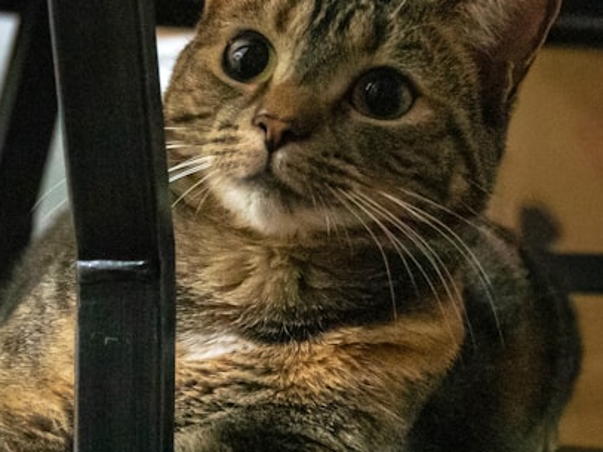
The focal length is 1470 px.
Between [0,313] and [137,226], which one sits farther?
[0,313]

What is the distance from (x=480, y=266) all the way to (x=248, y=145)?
130 mm

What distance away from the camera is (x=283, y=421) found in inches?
23.1

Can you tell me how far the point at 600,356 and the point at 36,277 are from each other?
291mm

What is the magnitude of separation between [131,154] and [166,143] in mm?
75

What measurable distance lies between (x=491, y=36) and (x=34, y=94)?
0.28m

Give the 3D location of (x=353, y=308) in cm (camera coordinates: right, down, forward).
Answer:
(2, 4, 62)

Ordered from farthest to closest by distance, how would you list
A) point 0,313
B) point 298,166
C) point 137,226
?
point 0,313 → point 298,166 → point 137,226

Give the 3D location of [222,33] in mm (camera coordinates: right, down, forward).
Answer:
(-31, -76, 590)

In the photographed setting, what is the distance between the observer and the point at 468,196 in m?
0.62

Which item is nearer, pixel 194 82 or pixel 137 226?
pixel 137 226

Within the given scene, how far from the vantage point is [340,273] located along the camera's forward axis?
62 centimetres

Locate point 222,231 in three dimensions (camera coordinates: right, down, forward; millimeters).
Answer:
(-32, 2, 607)

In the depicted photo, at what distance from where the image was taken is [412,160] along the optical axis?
0.60m

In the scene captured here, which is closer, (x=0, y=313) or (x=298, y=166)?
(x=298, y=166)

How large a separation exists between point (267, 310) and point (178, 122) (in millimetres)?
91

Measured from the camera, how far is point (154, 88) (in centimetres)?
49

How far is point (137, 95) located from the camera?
486 millimetres

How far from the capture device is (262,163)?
22.8 inches

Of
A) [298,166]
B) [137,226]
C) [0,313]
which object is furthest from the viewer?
[0,313]

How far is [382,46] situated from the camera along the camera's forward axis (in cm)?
59

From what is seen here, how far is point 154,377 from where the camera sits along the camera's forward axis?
0.49 metres

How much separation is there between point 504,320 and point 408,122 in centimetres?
12
